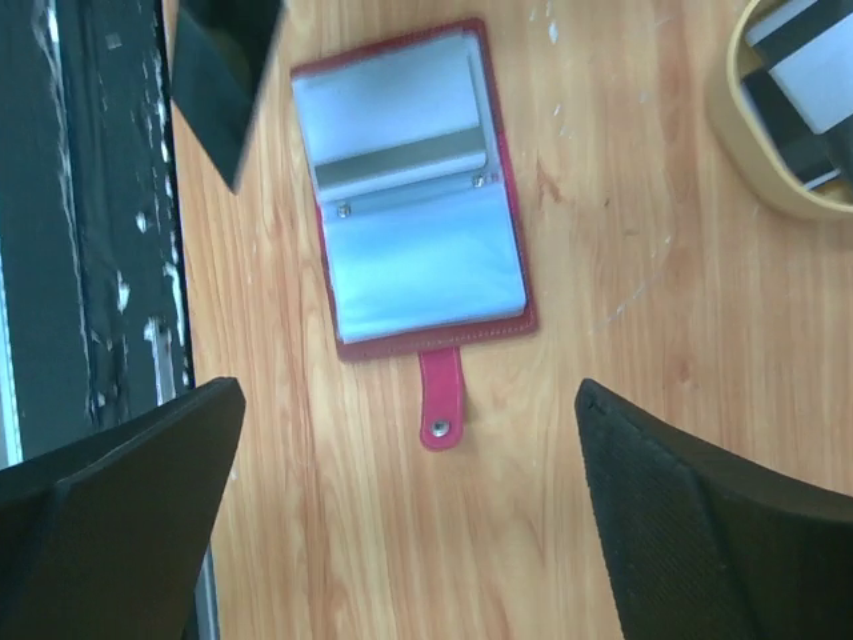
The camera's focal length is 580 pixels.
[INFO] the card holder at pixel [417, 187] grip opening: 9.7 centimeters.
[INFO] lens-to-card holder at pixel [417, 187] distance: 28.4 centimeters.
[INFO] physical length of the card holder at pixel [417, 187]: 15.5 centimeters.
